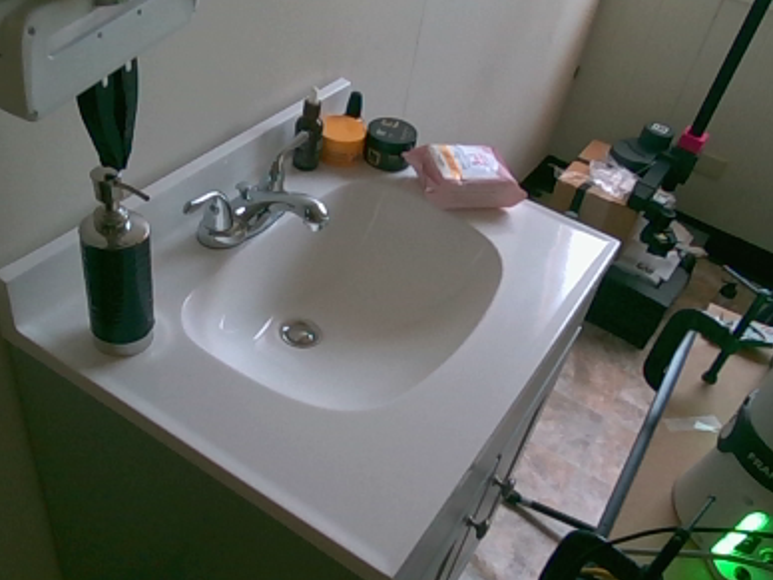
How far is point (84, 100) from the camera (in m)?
0.612
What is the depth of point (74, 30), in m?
0.540
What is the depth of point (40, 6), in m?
0.502
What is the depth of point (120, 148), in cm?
65.3
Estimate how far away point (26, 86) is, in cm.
51.9
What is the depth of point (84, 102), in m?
0.614
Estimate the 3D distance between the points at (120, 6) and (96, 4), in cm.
2.9
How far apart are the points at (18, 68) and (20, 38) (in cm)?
1.9
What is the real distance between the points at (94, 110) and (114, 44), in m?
0.059
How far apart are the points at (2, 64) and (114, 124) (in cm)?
12.8
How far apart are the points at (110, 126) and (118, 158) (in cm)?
3.5
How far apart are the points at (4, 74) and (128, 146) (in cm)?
15.5
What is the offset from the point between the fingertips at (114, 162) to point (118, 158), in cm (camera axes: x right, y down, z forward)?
0.8, 0.0, -1.6
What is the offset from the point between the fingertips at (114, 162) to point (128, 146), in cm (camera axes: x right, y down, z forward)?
1.5, -1.1, -1.1
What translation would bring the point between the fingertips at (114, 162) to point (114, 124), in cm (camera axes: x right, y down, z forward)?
1.2, -2.3, -4.1
